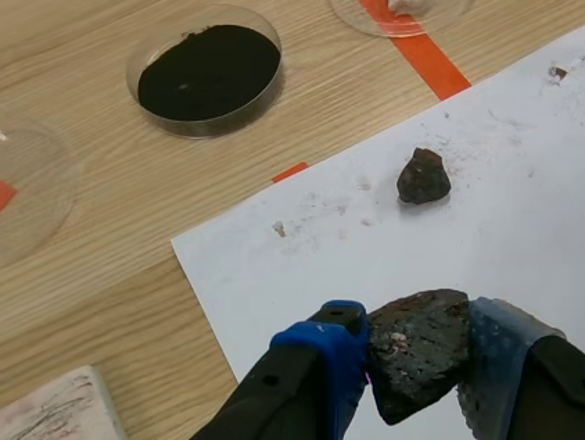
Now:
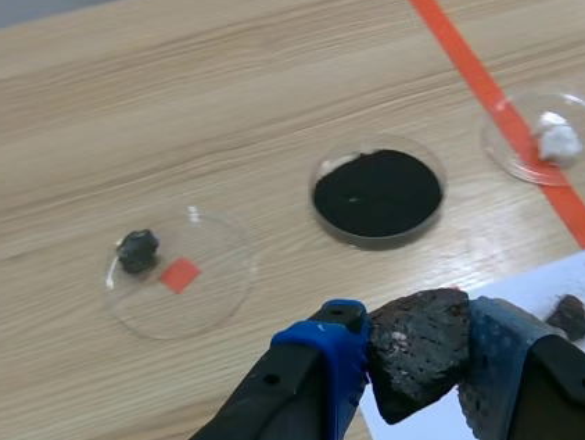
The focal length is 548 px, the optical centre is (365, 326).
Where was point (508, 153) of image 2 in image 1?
[354, 8]
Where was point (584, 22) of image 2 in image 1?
out of view
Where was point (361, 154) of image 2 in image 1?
[189, 35]
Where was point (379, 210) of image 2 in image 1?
[211, 92]
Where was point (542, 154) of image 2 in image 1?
[391, 3]
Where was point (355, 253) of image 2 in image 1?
[190, 143]
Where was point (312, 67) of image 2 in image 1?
out of view
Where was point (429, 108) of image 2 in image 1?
out of view
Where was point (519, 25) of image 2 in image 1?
out of view
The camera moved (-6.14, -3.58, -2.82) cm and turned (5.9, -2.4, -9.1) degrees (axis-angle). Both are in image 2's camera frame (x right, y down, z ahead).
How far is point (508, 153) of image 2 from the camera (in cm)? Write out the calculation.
In image 1: (354, 8)
Lens distortion: small
Corrected for the turn = (354, 8) rotated by (-5.9, 2.4, 9.1) degrees = (420, 83)
Parallax in x = 420 - 508 = -88 px
Pixels from centre = 420 - 365 = 55 px
Depth = (focal length × move right - pixels from centre × move ahead) / parallax = (548 × (-6.14) - 55 × (-2.82)) / (-88) = (-3364.72 - (-155.1)) / (-88) = -3209.62 / (-88) = 36.5 cm
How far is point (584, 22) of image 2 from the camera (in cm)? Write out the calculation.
In image 1: out of view, so can't triangulate
Estimated depth ≈ 43.2 cm
